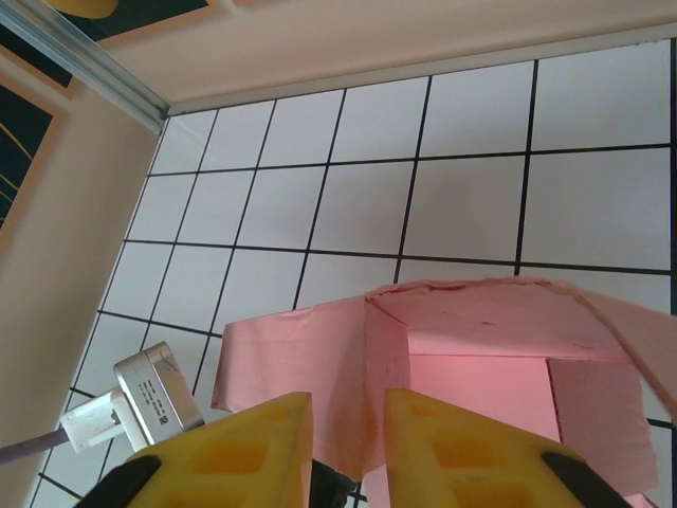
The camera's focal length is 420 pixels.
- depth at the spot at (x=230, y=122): 55.3 centimetres
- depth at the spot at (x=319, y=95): 49.3 centimetres
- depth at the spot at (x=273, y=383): 14.5 centimetres
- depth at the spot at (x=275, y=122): 51.4 centimetres
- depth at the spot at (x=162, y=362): 18.0 centimetres
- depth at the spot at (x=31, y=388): 53.3 centimetres
